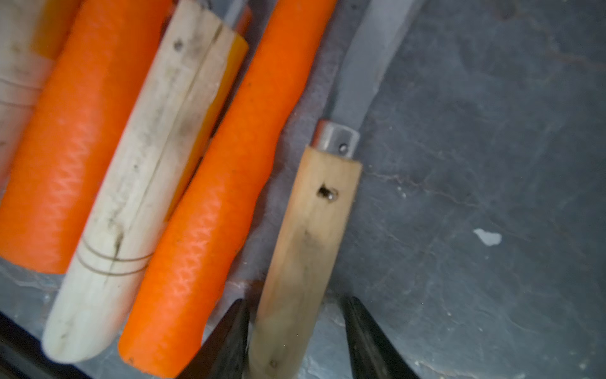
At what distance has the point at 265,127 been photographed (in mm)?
67

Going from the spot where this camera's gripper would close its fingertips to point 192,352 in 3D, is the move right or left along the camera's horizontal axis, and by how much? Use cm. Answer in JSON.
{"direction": "left", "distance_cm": 4.1}

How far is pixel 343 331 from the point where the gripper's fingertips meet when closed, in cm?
2.4

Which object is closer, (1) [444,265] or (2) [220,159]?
(2) [220,159]

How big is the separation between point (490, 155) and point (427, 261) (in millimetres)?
45

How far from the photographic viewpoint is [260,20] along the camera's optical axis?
72 millimetres

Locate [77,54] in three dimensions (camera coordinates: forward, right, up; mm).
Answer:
(63, -66, 37)

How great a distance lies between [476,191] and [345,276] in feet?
0.20

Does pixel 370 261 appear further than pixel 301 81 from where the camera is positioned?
Yes

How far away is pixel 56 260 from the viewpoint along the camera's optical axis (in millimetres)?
78

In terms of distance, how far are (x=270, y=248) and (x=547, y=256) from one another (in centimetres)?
11.3

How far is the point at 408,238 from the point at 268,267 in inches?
2.37

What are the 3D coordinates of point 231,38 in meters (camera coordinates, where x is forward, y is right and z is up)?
(0.060, -0.019, 0.040)

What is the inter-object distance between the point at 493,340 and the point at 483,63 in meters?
0.11

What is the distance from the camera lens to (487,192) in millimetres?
82

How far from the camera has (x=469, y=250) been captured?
0.09m

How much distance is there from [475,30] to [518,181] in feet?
0.17

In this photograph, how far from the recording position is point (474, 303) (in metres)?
0.09

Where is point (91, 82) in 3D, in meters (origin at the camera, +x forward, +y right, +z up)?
(0.065, -0.063, 0.030)

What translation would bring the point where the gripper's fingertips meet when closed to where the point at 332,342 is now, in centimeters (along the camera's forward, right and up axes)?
(0.5, 1.6, -1.7)

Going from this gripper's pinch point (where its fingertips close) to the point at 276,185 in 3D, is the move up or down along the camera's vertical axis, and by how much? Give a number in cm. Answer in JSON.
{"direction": "up", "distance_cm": 5.2}

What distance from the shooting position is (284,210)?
8.7 centimetres

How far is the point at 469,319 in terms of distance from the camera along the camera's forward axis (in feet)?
0.31

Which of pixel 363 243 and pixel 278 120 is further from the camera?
pixel 363 243

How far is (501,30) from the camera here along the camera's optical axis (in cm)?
7.0
